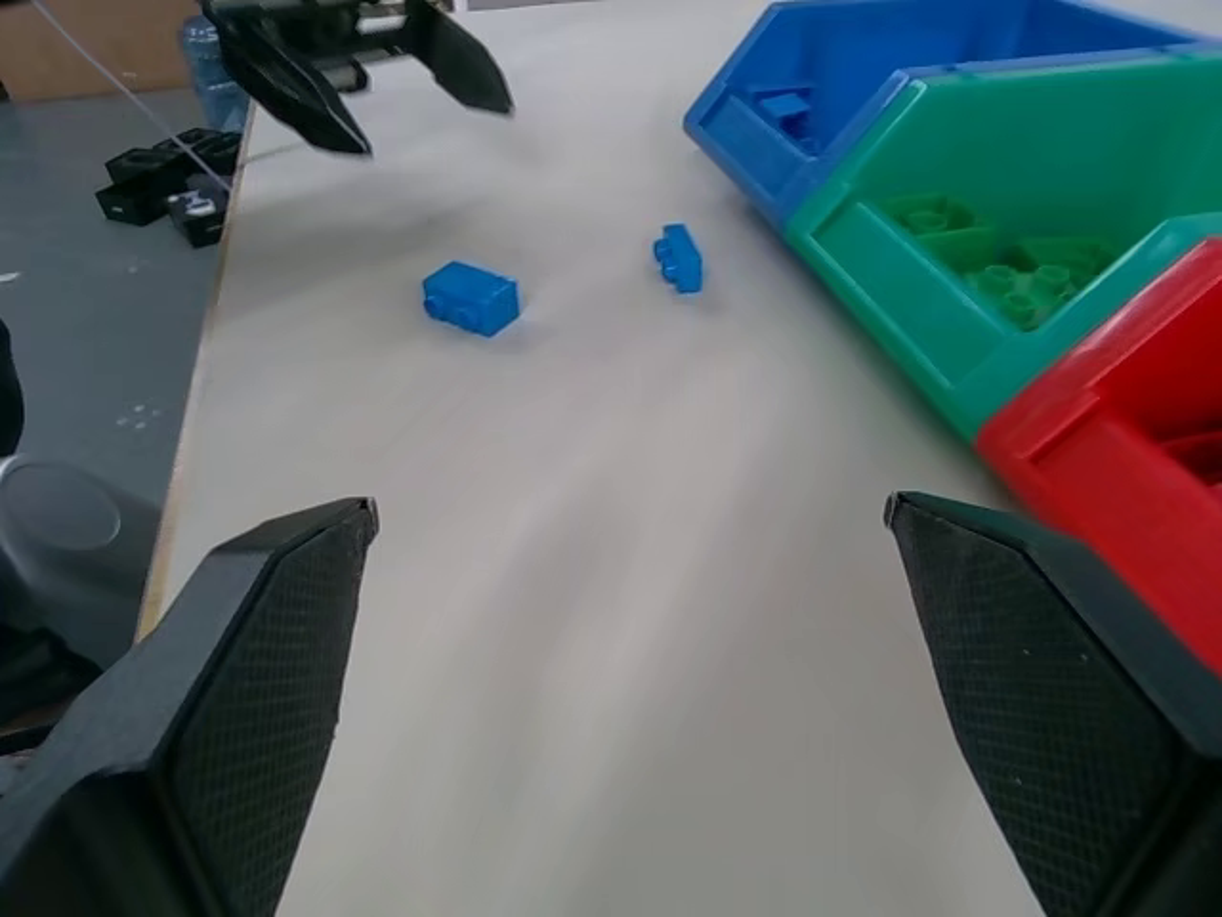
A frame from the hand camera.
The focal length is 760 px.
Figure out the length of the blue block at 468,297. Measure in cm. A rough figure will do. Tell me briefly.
Roughly 4 cm at its longest.
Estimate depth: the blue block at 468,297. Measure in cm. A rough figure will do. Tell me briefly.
Estimated at 27 cm.
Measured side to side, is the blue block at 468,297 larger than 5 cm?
No.
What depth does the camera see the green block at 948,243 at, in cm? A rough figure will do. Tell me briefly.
25 cm or so.
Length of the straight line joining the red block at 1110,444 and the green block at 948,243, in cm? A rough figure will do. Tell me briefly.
About 10 cm, straight-line.
